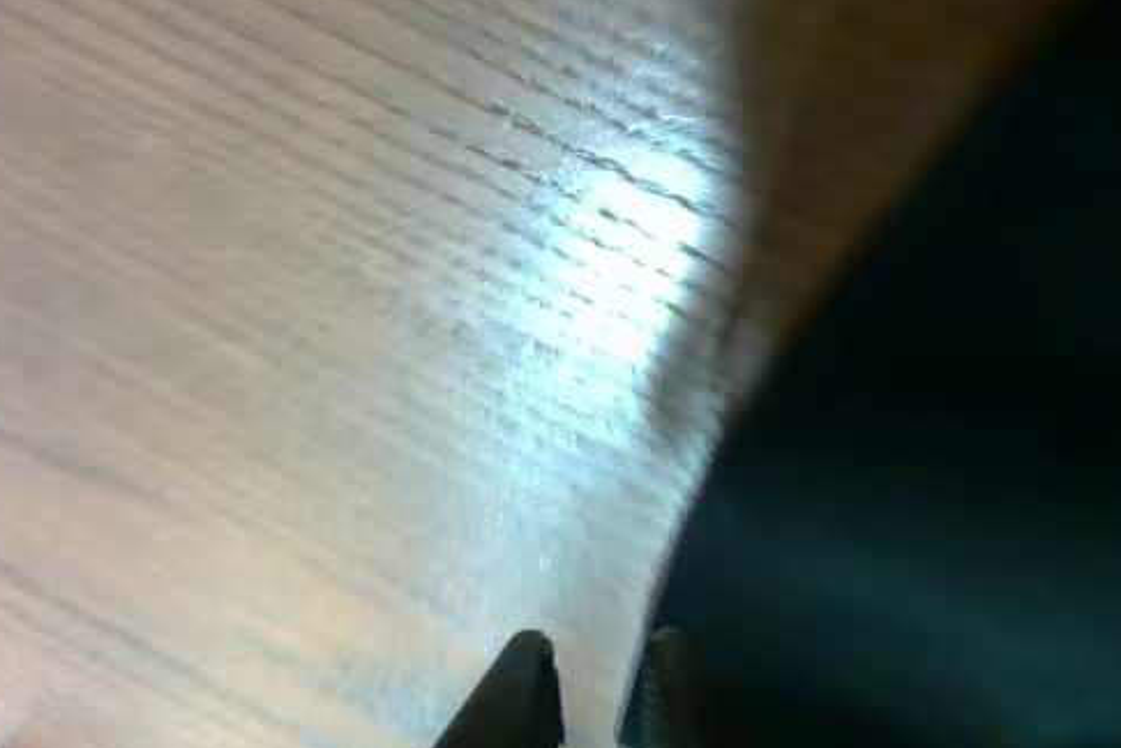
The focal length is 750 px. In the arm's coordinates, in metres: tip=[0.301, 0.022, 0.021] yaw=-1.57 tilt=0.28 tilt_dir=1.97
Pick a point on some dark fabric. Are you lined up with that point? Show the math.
Dark fabric: at (1002, 562)
Spot straight below the gripper: (648, 506)
Offset right in the picture ≈ 0.053 m
Offset up in the picture ≈ 0.002 m
Picture right, in the arm's axes = (cos(yaw), sin(yaw)) = (cos(-1.57), sin(-1.57)) = (0.001, -1.000)
Picture up, in the arm's axes = (-sin(yaw), cos(yaw)) = (1.000, 0.001)
Move = offset right × picture right + offset up × picture up = 0.053 × (0.001, -1.000) + 0.002 × (1.000, 0.001) = (0.002, -0.053) m
Goal = tip + move = (0.301, 0.022) + (0.002, -0.053) = (0.303, -0.031) m
Distance to move = √(0.002² + (-0.053)²) = 0.053 m
Lined up (within 0.02 m)? 0.053 ≥ 0.02, so no
